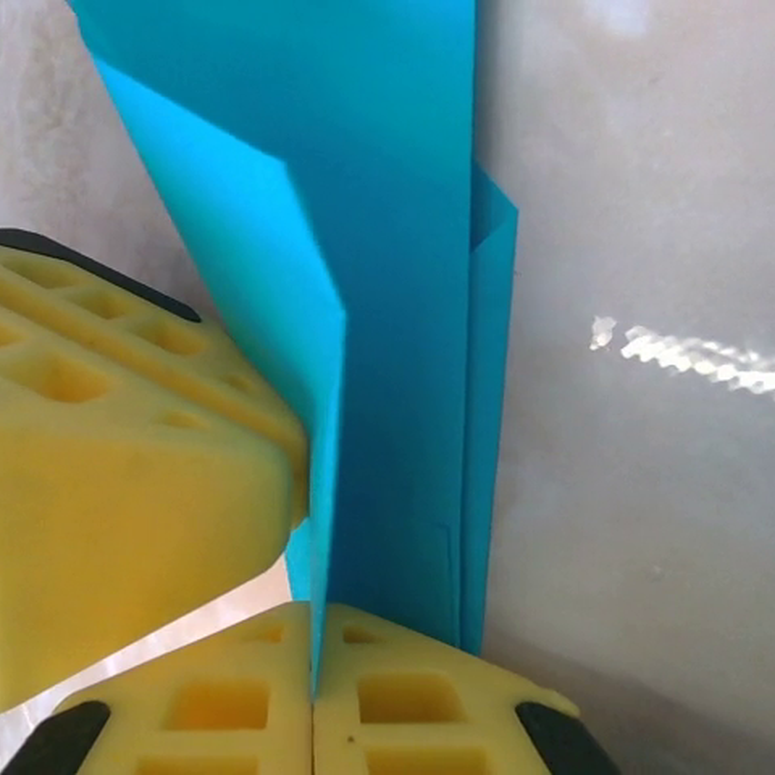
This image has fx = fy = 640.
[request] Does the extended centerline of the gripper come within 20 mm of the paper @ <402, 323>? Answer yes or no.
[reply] no
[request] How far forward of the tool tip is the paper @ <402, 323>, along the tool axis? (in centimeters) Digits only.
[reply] 1.0
